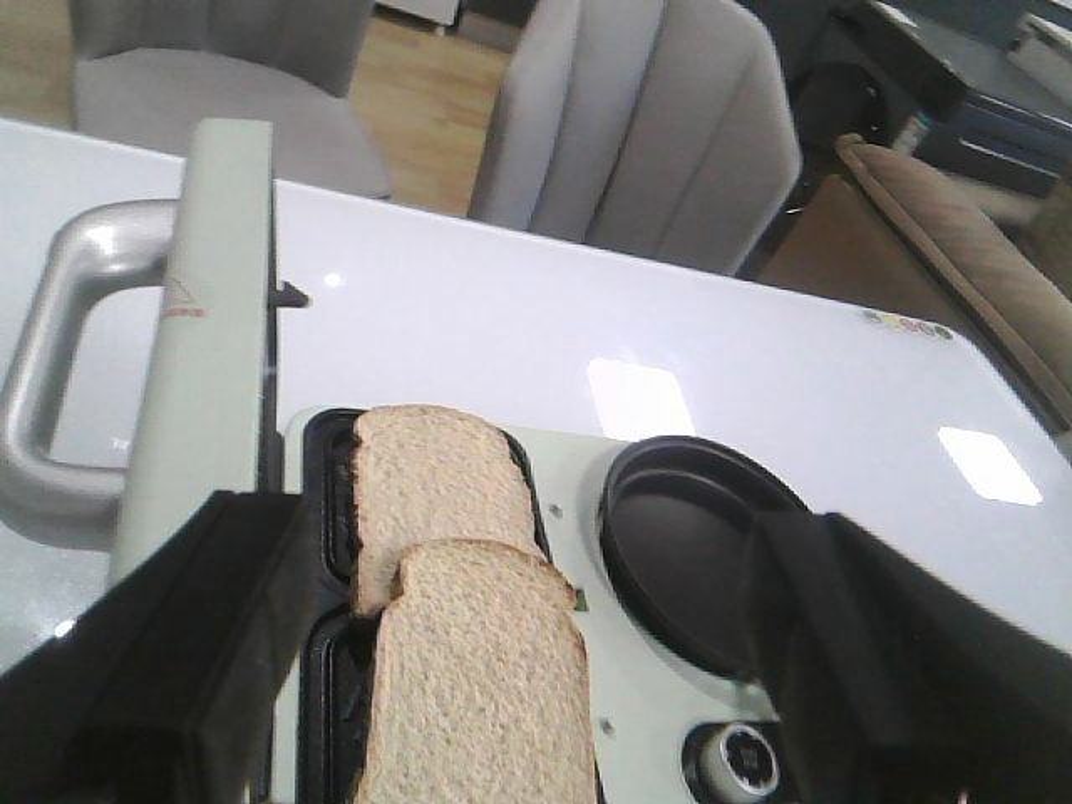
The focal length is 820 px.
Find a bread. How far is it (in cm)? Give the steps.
Position in the image: (478, 721)
Opposite edges: (376, 671), (587, 671)
Span in the image = 587 - 376 = 211 px
True span ≈ 10.2 cm
Depth = focal length × true span / span in the image = 820 × 10.2 / 211 = 39.6 cm
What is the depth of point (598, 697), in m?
0.417
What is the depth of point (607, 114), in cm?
126.8
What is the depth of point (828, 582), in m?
0.093
